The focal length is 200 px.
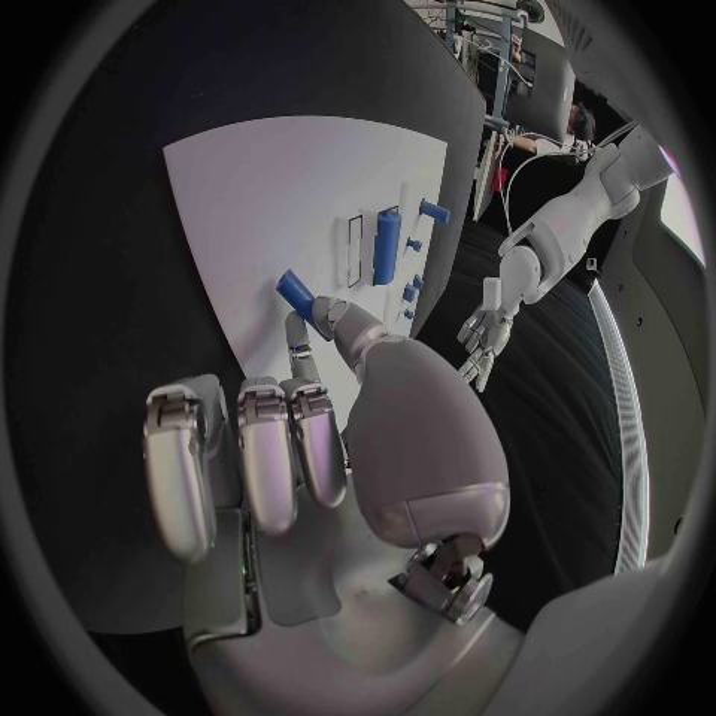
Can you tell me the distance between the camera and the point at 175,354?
9.2 centimetres

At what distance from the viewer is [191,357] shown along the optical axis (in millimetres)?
102

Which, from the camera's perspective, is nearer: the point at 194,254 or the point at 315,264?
the point at 194,254

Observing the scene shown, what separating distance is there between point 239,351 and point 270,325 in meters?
0.03

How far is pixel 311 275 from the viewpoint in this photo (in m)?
0.16

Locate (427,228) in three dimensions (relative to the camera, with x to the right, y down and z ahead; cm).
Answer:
(13.6, -18.8, 32.2)

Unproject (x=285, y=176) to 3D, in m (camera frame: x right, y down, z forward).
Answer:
(-0.043, -0.092, 0.103)

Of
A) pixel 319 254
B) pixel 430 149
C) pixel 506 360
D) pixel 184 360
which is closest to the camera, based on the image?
pixel 184 360

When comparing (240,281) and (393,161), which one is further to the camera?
(393,161)

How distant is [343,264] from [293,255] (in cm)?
6.2

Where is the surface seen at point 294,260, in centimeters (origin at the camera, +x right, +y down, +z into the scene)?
(-4.3, -5.8, 13.9)

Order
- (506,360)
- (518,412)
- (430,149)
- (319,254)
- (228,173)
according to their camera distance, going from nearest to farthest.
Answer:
(228,173) → (319,254) → (430,149) → (518,412) → (506,360)

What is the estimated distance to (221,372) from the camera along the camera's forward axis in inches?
4.93

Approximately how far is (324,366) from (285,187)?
0.530ft

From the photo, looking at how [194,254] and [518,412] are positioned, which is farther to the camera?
[518,412]

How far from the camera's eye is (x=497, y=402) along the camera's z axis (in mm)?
777

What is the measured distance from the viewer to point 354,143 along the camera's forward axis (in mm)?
129

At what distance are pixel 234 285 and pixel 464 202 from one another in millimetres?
677

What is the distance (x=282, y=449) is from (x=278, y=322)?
0.10 meters

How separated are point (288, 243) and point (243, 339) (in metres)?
0.06

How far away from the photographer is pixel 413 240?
261 millimetres

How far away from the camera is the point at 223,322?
0.361 feet

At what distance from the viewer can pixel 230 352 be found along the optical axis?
0.417ft
